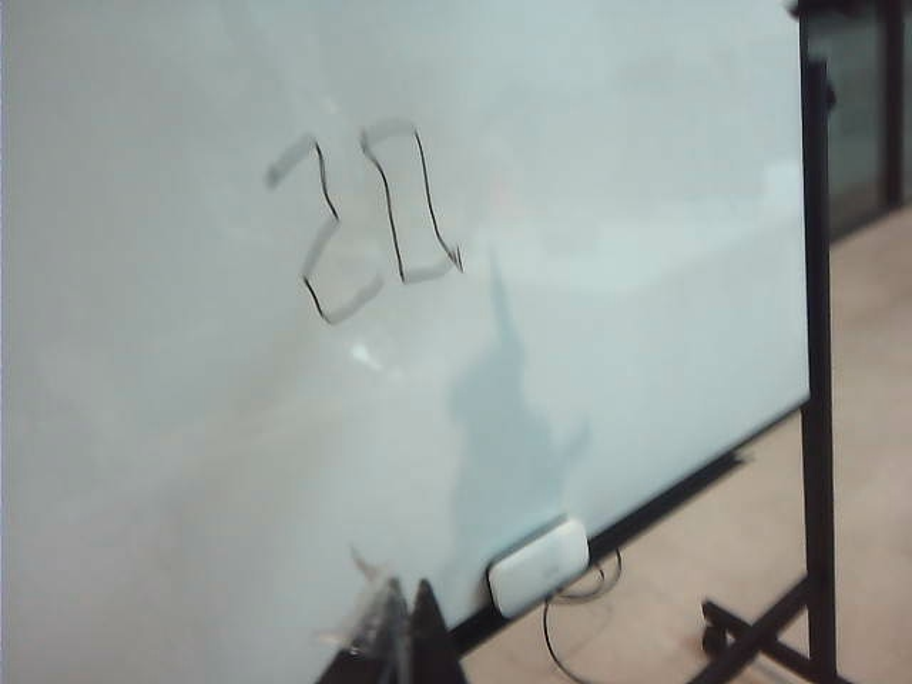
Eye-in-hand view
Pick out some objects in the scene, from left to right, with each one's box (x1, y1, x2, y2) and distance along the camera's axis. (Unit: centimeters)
whiteboard: [3, 0, 808, 684], 53.0 cm
white rectangular device: [487, 519, 589, 618], 71.4 cm
black cable: [543, 549, 623, 684], 165.3 cm
black metal stand: [690, 23, 848, 684], 96.6 cm

